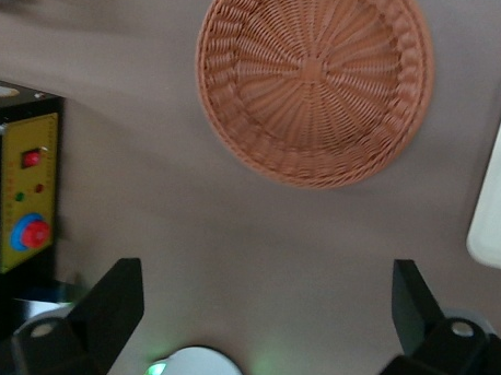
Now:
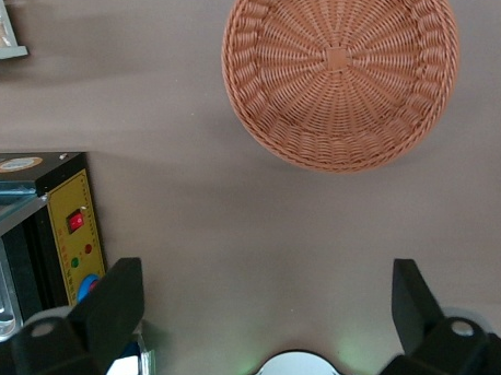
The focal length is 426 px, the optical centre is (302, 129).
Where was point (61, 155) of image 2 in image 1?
[38, 94]
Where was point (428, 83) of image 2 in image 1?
[395, 118]
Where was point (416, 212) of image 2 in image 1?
[358, 247]
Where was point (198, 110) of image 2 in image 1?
[172, 86]
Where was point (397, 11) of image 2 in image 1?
[383, 38]
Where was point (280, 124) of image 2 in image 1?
[242, 119]
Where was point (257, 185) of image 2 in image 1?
[211, 174]
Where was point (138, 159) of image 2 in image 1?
[108, 117]
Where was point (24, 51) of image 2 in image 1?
out of view
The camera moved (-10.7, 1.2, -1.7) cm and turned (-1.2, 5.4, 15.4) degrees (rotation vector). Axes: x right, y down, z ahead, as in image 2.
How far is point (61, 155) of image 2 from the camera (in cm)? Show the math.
Match in image 1: (38, 94)
Lens distortion: small
Corrected for the turn = (38, 94) rotated by (1.2, -5.4, -15.4) degrees = (-22, 164)
Disparity in x = -22 - 61 = -83 px
Pixels from centre = -22 - 302 = -324 px
Depth = (focal length * move right - pixels from centre * move ahead) / disparity = (426 * (-10.7) - (-324) * (-1.7)) / (-83) = (-4558.2 - 550.8) / (-83) = -5109 / (-83) = 61.6 cm
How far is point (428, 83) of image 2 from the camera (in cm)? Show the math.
Match in image 1: (395, 118)
Lens distortion: small
Corrected for the turn = (395, 118) rotated by (1.2, -5.4, -15.4) degrees = (347, 91)
Disparity in x = 347 - 428 = -81 px
Pixels from centre = 347 - 302 = 45 px
Depth = (focal length * move right - pixels from centre * move ahead) / disparity = (426 * (-10.7) - 45 * (-1.7)) / (-81) = (-4558.2 - (-76.5)) / (-81) = -4481.7 / (-81) = 55.3 cm
